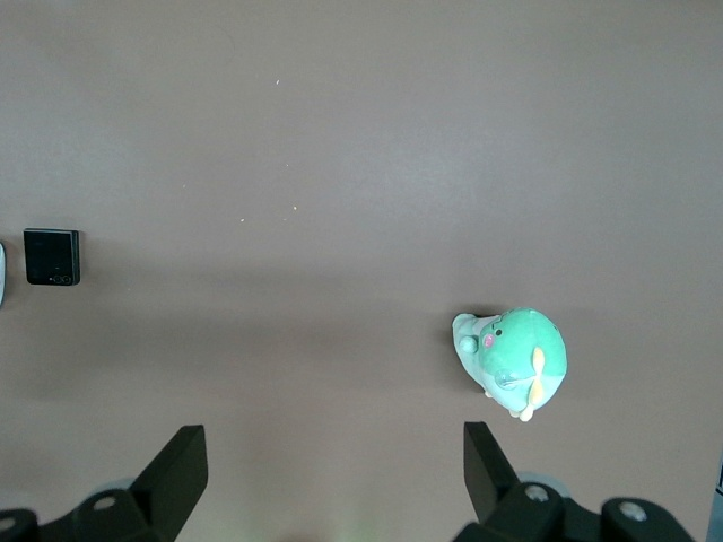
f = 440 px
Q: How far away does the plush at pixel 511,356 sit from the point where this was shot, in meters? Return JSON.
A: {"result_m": 0.500}
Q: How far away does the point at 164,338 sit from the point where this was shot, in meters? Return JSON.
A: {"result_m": 0.676}
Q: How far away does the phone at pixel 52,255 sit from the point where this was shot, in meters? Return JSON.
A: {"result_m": 0.645}
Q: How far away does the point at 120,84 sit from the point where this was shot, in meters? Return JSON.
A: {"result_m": 0.625}
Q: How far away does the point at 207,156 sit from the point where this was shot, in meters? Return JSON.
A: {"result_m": 0.638}
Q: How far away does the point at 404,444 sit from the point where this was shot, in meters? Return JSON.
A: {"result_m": 0.696}
